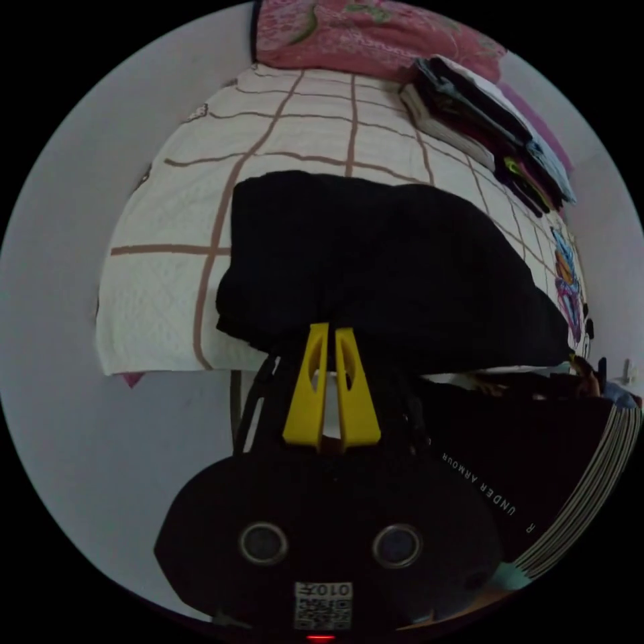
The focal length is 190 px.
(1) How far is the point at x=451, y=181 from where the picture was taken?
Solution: The camera sees the point at x=451, y=181 at a depth of 38.2 cm.
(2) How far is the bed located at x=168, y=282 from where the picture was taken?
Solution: The camera sees the bed located at x=168, y=282 at a depth of 27.4 cm.
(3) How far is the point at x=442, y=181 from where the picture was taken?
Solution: The camera sees the point at x=442, y=181 at a depth of 37.6 cm.
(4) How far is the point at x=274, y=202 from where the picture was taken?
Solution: The camera sees the point at x=274, y=202 at a depth of 27.2 cm.
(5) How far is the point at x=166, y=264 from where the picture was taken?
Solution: The camera sees the point at x=166, y=264 at a depth of 26.9 cm.
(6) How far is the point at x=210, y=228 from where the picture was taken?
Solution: The camera sees the point at x=210, y=228 at a depth of 29.1 cm.
